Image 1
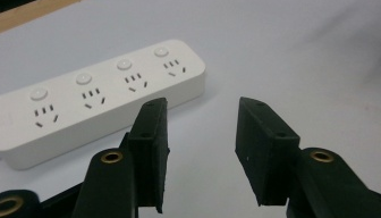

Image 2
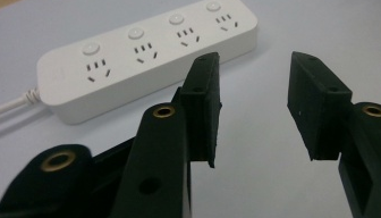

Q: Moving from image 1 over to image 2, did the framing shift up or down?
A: Down
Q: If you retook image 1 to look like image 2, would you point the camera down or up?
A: Down
